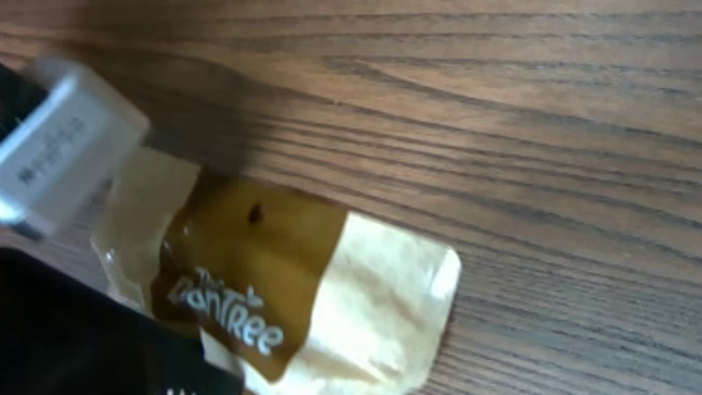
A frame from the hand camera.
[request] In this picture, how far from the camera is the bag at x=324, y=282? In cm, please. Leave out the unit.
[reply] 21.8
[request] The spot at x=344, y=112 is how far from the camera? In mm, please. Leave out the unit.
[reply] 208
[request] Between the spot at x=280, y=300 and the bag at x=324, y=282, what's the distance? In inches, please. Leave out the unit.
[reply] 0.7
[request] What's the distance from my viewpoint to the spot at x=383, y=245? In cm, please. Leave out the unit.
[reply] 21.1
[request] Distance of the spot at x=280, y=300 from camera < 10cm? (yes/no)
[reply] No.
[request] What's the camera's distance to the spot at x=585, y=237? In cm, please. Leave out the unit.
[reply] 17.3
